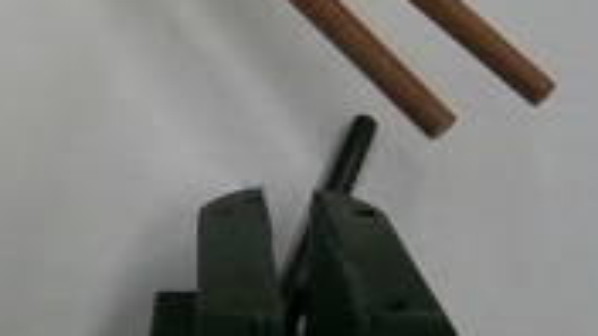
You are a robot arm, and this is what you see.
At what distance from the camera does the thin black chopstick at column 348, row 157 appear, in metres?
0.128 metres
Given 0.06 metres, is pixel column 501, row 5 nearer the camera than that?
no
